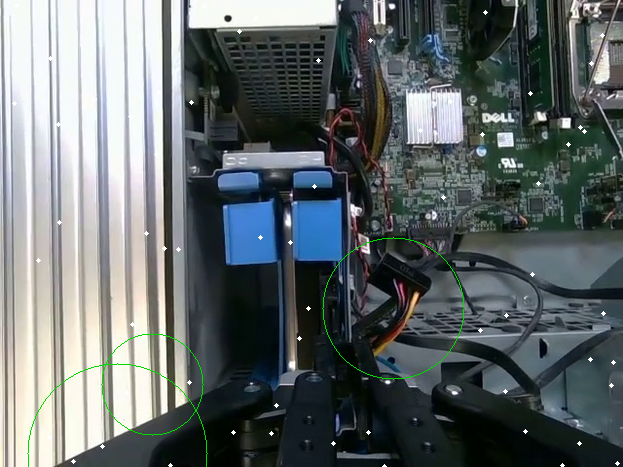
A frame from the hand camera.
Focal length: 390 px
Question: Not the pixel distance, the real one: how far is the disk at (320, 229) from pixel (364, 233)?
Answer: 14.3 cm

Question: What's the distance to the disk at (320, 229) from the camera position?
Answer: 16.7 cm

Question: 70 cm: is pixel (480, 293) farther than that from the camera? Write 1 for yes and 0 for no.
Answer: 0

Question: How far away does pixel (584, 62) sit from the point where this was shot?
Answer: 31.4 cm

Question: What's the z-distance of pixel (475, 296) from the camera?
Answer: 31.7 cm

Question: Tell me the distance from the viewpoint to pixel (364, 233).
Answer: 30.5 cm

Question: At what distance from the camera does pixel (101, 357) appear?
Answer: 31.3 cm

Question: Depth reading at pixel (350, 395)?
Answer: 12.5 cm

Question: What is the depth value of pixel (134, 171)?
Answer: 32.2 cm

